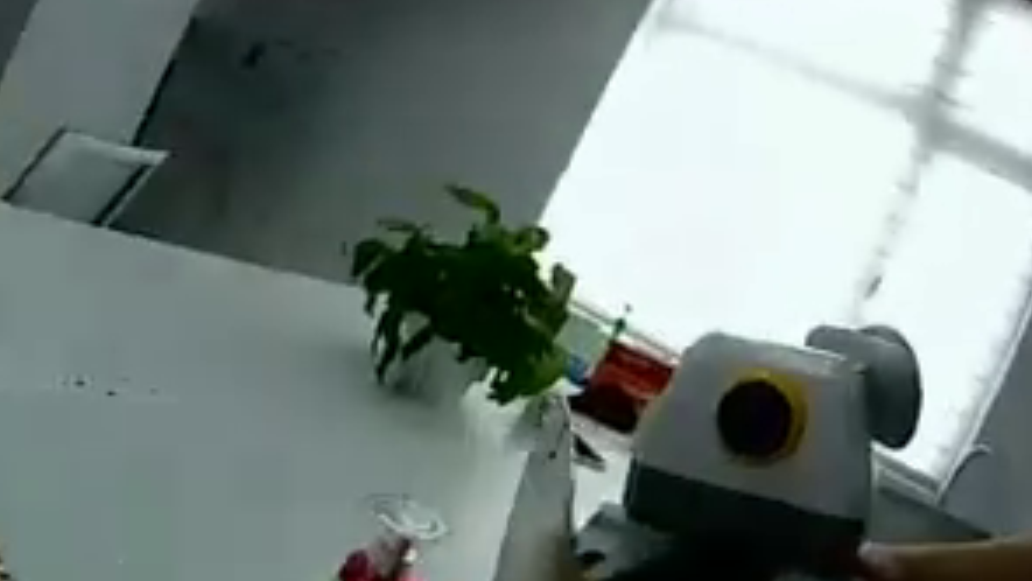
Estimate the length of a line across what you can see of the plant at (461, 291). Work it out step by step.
Actual size ≈ 36.4 cm
Edges: (354, 277), (569, 306)
Size in the image = √((569 − 354)² + (306 − 277)²) = 217 px
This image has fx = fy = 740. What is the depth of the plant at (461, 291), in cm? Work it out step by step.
Distance = focal length × actual size / size in the image = 740 × 36.4 / 217 = 124.1 cm
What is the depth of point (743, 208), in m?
2.627
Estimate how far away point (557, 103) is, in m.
2.879
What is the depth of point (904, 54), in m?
2.466
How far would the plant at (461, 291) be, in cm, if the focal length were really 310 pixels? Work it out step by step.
Distance = focal length × actual size / size in the image = 310 × 36.4 / 217 = 52.0 cm
